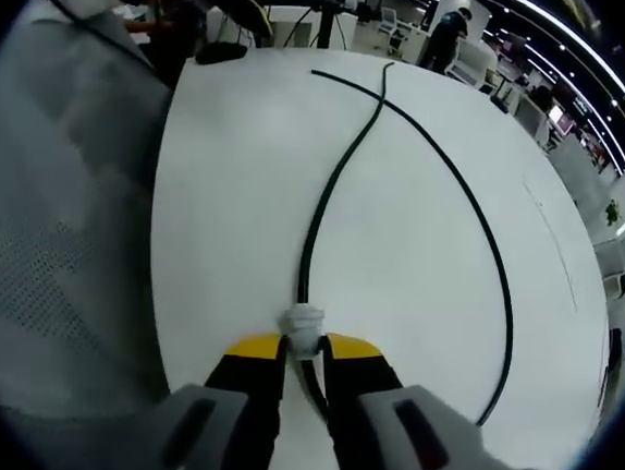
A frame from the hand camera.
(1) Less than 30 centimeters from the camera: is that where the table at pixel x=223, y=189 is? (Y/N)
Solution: Y
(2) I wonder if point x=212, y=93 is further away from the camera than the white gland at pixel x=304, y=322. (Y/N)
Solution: Y
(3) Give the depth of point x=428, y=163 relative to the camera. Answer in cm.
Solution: around 23.7 centimeters
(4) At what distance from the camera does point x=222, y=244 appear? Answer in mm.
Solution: around 149 millimeters
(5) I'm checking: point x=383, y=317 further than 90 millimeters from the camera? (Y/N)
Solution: Y
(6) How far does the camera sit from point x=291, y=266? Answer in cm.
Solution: around 15.0 centimeters
